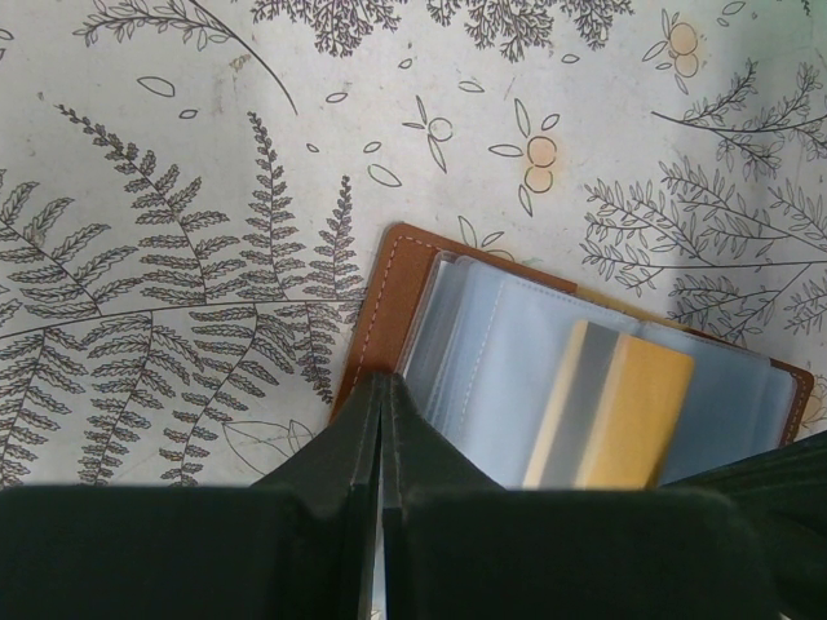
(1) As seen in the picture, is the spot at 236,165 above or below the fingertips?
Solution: above
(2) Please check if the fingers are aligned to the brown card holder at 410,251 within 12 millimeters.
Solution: no
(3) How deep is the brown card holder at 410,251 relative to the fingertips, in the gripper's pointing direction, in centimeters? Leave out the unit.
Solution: 3.0
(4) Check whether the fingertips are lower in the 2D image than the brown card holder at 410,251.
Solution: yes
